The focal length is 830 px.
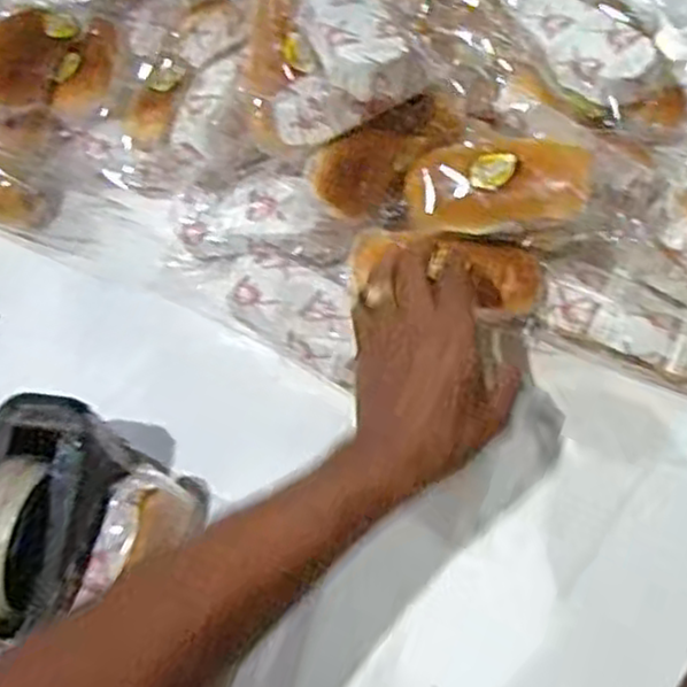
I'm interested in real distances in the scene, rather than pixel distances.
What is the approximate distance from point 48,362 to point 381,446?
0.335 m

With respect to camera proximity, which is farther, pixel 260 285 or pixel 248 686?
pixel 260 285

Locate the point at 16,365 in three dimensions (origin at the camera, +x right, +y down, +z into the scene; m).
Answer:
(-0.263, 0.015, 0.676)

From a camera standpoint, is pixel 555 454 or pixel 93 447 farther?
pixel 555 454

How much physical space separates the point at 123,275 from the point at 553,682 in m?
0.439

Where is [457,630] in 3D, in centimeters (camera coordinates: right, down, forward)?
(7.6, 18.6, 59.4)

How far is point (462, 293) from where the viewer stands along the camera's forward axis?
0.494 metres

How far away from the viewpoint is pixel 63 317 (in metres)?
0.685

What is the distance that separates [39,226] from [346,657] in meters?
0.424

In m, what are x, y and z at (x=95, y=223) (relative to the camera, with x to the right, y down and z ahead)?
(-0.217, -0.107, 0.716)

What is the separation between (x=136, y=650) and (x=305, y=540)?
0.306ft

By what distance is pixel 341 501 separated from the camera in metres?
0.447

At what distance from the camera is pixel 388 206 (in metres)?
0.633

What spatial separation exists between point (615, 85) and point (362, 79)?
0.216m

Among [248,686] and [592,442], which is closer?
[248,686]

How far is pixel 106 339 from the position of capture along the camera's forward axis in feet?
2.244

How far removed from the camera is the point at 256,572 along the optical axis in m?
0.416

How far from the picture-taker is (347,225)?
636mm

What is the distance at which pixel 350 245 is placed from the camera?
0.639 metres

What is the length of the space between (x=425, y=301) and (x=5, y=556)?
0.291 m

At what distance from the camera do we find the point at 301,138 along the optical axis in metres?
0.599
